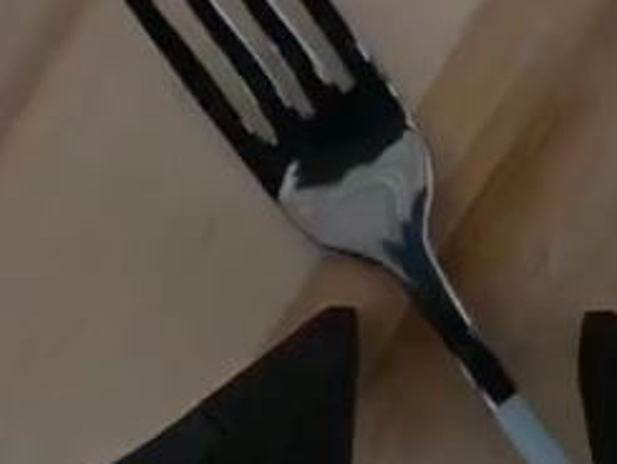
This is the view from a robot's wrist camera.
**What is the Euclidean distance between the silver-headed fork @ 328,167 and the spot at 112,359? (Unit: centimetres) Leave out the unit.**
3.9

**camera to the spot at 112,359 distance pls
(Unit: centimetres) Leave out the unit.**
11.5

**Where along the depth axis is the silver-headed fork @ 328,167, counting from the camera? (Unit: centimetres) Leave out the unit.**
10.8

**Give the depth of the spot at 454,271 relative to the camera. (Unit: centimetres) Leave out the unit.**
11.0

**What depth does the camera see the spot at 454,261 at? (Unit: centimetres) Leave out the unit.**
10.9

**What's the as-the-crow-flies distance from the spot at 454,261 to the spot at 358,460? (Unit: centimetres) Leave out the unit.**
3.1

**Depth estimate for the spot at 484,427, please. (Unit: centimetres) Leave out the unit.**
11.2

